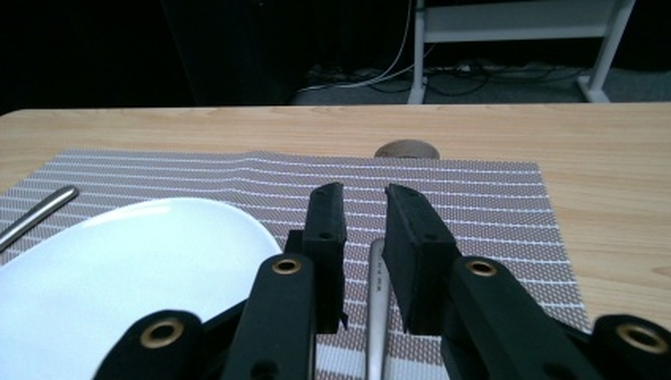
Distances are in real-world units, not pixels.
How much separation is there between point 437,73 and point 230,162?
1730 mm

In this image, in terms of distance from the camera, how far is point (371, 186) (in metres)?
0.248

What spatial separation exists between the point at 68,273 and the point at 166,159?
0.133 m

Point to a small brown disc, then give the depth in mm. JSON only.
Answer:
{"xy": [405, 149], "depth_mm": 278}

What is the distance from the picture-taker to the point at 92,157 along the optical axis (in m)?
0.342

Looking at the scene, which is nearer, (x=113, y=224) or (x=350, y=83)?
(x=113, y=224)

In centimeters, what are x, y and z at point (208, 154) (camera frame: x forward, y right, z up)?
(31.5, -11.6, 3.4)

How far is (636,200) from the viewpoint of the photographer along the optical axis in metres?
0.205

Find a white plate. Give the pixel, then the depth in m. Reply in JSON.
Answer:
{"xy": [119, 262], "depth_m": 0.217}

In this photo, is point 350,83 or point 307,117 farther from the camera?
point 350,83

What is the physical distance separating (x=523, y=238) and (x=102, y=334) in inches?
9.29

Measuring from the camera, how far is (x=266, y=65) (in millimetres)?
1457

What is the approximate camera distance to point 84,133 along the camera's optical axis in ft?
1.262

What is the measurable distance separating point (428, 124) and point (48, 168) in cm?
36.8

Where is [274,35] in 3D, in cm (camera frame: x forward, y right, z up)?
(149.2, -26.0, 67.9)

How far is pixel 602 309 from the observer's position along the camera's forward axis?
15.9 cm

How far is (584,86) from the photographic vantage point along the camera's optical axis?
1431 millimetres

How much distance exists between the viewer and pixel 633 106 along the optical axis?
0.915 ft

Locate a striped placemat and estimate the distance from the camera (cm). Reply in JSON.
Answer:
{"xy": [475, 197], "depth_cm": 22.5}

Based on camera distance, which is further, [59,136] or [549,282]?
[59,136]

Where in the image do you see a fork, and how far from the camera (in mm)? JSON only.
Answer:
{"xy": [377, 309], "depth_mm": 172}
